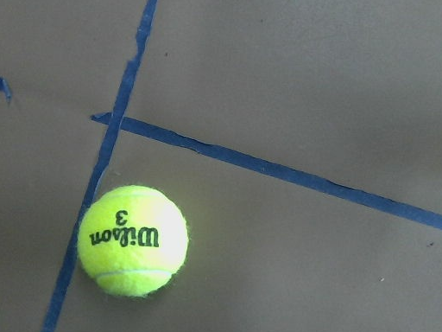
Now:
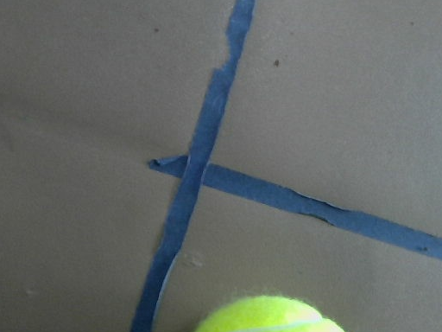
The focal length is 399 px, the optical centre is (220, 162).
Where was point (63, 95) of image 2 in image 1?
[44, 80]
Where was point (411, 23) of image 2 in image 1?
[261, 21]
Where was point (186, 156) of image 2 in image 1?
[110, 112]
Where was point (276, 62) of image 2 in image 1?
[166, 55]
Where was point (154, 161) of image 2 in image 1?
[93, 115]
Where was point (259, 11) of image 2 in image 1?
[156, 22]
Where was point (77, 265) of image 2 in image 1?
[53, 172]
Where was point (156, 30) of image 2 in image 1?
[95, 39]
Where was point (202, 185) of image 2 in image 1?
[120, 129]
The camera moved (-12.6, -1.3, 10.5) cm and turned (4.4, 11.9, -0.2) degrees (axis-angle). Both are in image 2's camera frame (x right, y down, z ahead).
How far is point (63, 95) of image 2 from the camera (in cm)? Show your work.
Match in image 1: (44, 80)
Lens distortion: small
With the camera's turn undone = (44, 80) rotated by (-4.4, -11.9, 0.2) degrees = (-63, 103)
Parallax in x = -63 − 63 = -126 px
Pixels from centre = -63 − 220 = -283 px
Depth = (focal length × move right − pixels from centre × move ahead) ÷ parallax = (399 × (-12.6) − (-283) × 10.5) ÷ (-126) = (-5027.4 − (-2971.5)) ÷ (-126) = -2055.9 ÷ (-126) = 16.3 cm
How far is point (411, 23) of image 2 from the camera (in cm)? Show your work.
Match in image 1: (261, 21)
Lens distortion: small
With the camera's turn undone = (261, 21) rotated by (-4.4, -11.9, 0.2) degrees = (178, 55)
Parallax in x = 178 − 411 = -233 px
Pixels from centre = 178 − 220 = -42 px
Depth = (focal length × move right − pixels from centre × move ahead) ÷ parallax = (399 × (-12.6) − (-42) × 10.5) ÷ (-233) = (-5027.4 − (-441)) ÷ (-233) = -4586.4 ÷ (-233) = 19.7 cm
